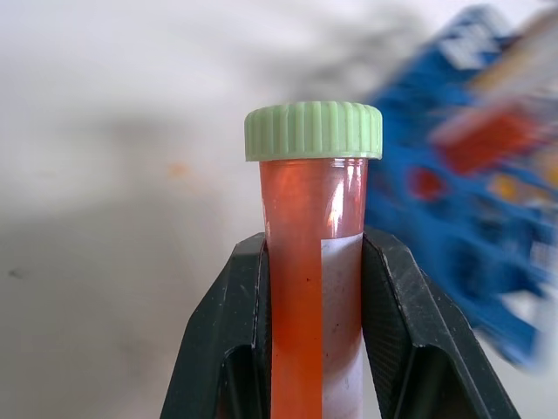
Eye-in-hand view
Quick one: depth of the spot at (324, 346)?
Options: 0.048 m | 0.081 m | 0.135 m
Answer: 0.081 m
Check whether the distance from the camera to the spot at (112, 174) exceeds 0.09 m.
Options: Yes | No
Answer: Yes
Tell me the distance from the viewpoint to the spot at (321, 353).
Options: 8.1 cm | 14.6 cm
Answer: 8.1 cm
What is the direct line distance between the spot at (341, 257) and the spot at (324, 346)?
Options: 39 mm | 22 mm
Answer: 22 mm
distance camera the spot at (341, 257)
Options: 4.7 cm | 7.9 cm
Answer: 7.9 cm
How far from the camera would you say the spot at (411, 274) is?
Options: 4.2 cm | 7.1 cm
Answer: 7.1 cm
